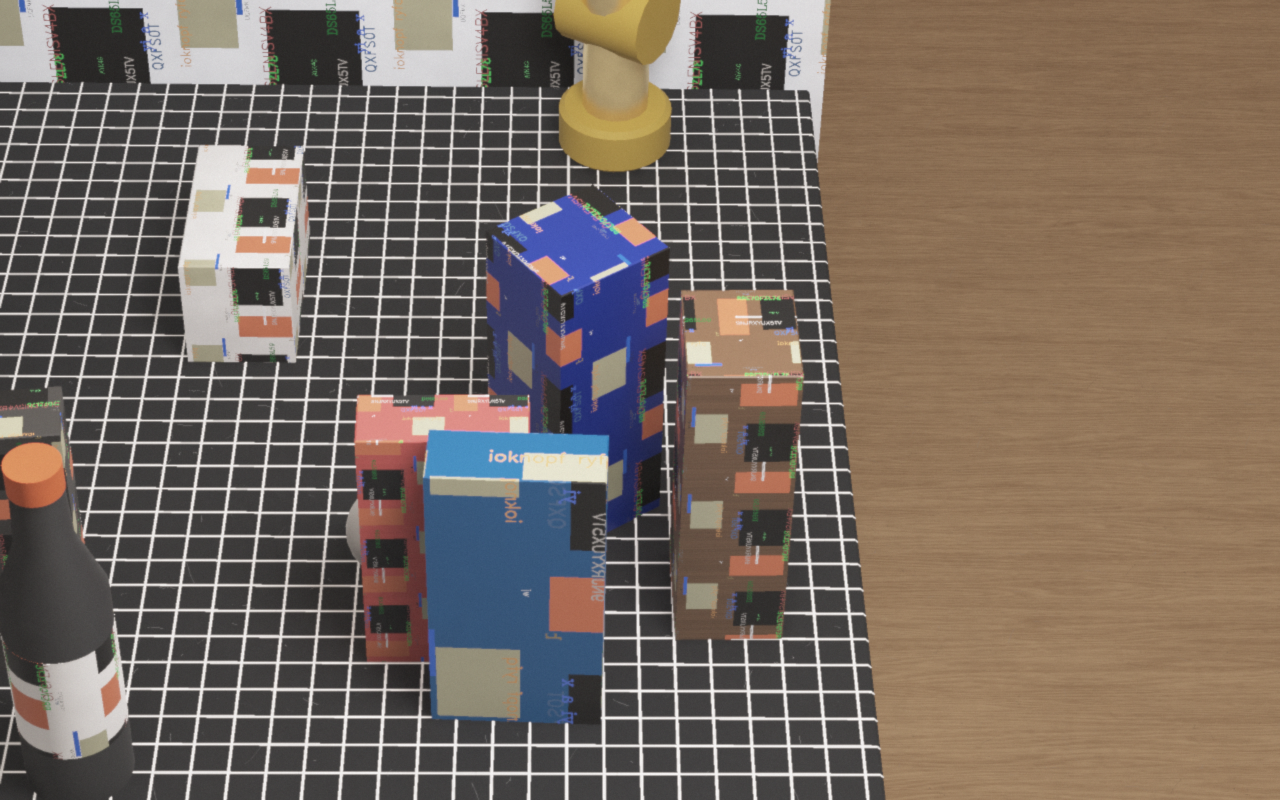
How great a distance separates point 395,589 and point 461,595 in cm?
7.2

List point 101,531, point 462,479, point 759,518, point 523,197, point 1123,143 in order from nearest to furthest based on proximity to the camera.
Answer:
point 462,479
point 759,518
point 101,531
point 523,197
point 1123,143

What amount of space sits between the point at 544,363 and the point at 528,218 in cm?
8.4

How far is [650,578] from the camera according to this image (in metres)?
1.696

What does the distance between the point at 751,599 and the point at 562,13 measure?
50.3 centimetres

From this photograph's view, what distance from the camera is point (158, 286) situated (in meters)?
1.892

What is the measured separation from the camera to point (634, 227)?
5.317ft

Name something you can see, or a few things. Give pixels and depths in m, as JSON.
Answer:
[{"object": "bottle", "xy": [60, 641], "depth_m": 1.465}]

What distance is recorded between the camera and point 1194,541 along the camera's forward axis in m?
3.066

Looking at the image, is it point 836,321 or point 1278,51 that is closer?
point 836,321

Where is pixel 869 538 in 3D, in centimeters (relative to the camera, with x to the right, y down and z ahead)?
(25.0, 15.1, 305.7)

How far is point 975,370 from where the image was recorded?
3272mm

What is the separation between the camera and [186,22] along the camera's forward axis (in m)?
2.034

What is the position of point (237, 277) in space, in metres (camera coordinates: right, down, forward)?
(-0.256, -0.078, 1.788)

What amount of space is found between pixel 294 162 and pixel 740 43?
37.1cm

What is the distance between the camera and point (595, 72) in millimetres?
1966

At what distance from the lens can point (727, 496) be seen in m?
1.582

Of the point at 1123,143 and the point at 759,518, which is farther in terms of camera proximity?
the point at 1123,143
